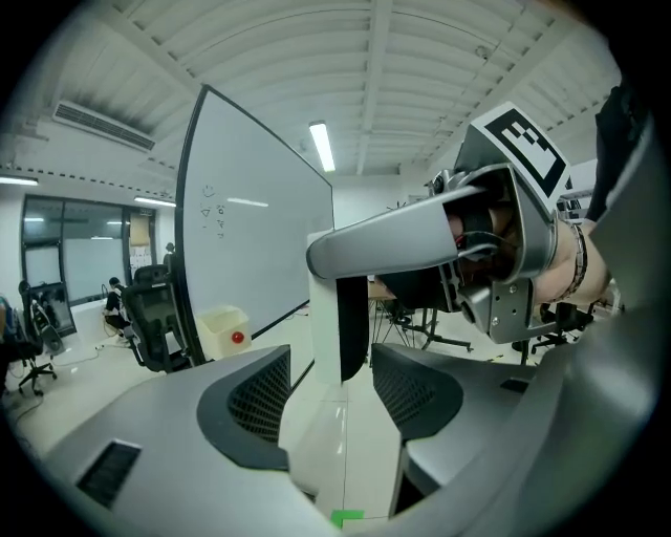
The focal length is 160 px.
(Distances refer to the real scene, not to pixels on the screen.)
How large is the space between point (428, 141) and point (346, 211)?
2.096 meters

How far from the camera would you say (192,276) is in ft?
1.092

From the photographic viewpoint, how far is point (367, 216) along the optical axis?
325.6 cm

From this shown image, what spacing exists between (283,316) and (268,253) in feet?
0.976

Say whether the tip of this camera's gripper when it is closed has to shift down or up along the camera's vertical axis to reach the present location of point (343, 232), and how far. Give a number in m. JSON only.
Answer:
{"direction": "up", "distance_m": 0.075}

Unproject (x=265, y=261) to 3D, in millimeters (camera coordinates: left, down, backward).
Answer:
(271, -14, -607)

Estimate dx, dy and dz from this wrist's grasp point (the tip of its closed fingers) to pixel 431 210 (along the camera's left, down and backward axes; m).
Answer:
(-0.048, -0.085, 0.030)

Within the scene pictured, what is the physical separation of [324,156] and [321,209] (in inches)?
59.68

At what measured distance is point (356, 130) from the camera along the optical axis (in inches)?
77.71

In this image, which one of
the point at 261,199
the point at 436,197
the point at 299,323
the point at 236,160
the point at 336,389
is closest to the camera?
the point at 436,197

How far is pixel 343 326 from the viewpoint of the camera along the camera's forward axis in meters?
0.112

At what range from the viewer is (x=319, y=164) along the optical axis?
297.5cm

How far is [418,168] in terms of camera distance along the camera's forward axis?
9.761ft

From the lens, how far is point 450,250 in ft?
0.250

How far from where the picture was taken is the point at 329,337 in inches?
4.38

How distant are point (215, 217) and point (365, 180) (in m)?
3.482

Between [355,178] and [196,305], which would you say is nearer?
[196,305]

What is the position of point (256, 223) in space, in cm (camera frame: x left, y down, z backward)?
(29.2, -15.6, -55.6)

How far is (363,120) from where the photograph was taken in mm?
1741

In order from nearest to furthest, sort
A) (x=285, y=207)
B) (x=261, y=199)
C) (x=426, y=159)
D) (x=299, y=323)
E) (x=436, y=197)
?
(x=436, y=197) < (x=261, y=199) < (x=285, y=207) < (x=299, y=323) < (x=426, y=159)

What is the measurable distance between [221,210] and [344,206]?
10.333ft

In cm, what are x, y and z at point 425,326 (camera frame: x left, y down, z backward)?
(-110.8, 74.5, -167.8)

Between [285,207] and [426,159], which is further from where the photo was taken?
[426,159]

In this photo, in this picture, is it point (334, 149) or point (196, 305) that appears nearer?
point (196, 305)

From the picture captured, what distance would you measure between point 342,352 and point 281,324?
2.495m

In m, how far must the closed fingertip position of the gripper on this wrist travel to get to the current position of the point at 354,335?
0.012

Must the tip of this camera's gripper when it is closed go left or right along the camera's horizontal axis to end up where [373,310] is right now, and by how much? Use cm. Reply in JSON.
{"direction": "right", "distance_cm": 65.2}
